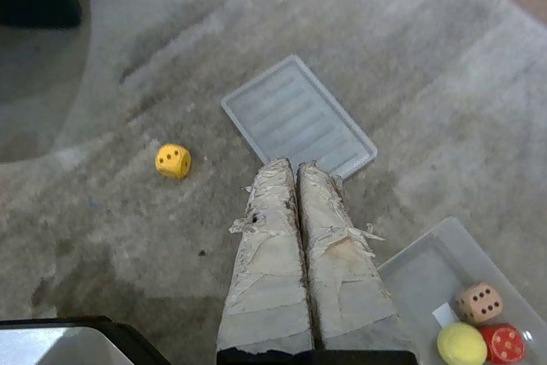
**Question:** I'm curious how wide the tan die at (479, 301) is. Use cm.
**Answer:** 6.2

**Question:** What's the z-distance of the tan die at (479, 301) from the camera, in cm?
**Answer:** 53.7

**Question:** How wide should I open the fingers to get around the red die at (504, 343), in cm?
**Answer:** 5.3

